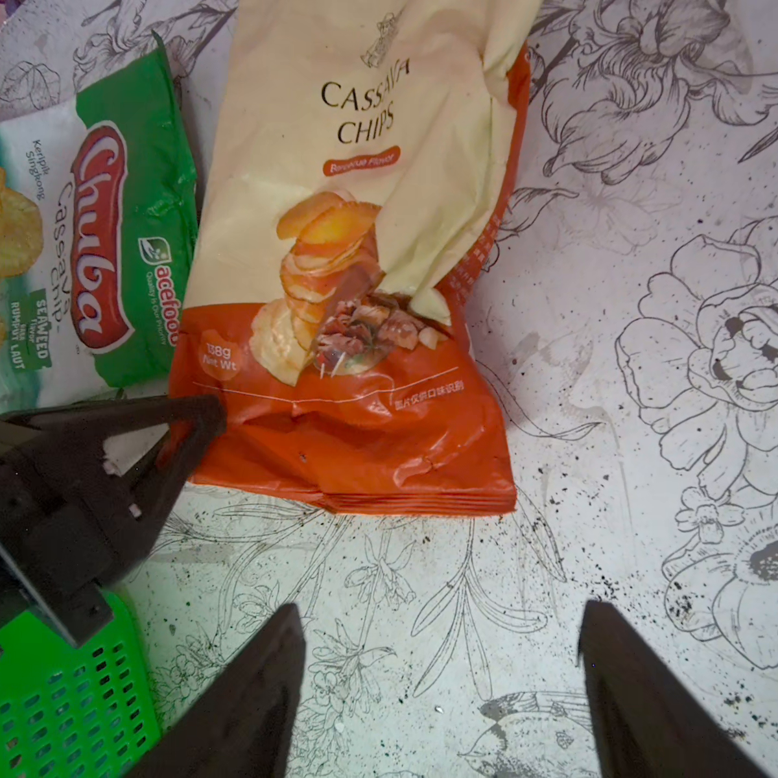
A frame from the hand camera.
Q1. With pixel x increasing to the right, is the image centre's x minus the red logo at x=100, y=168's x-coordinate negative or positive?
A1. positive

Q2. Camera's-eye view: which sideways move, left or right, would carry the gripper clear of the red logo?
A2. right

